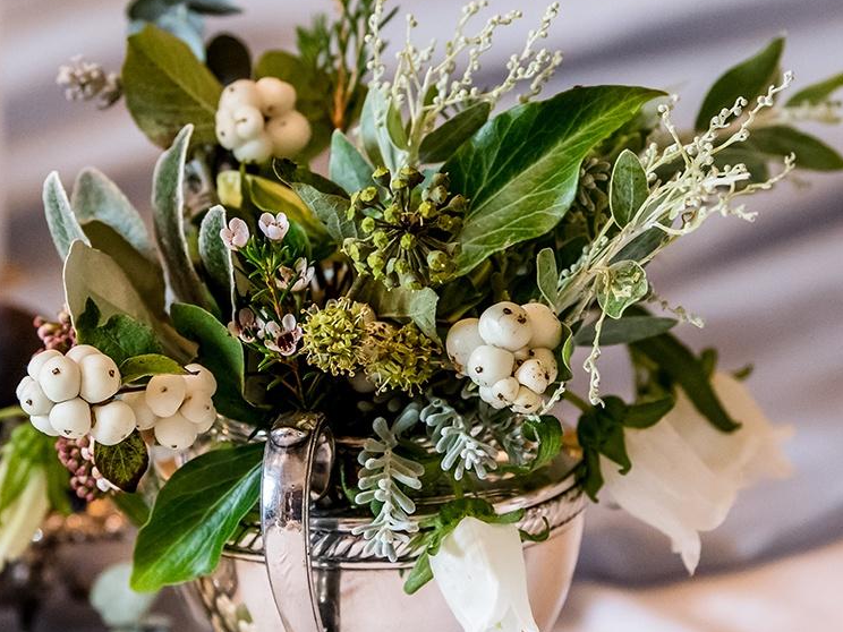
Input: How far away does the floral centerpiece arrangement at (391, 272) sit from the point where this was shot? I need it in cm. Roughly is fine. Number only.
Output: 74
Input: Give the 3D distance separating the silver vase handle at (292, 545) and the floral centerpiece arrangement at (391, 272). I need it in cm. Roughly is fine. Number only.
Output: 7
Input: How far away from the viewer does the silver vase handle sit? I need it in cm. Roughly is fine. Number only.
Output: 76
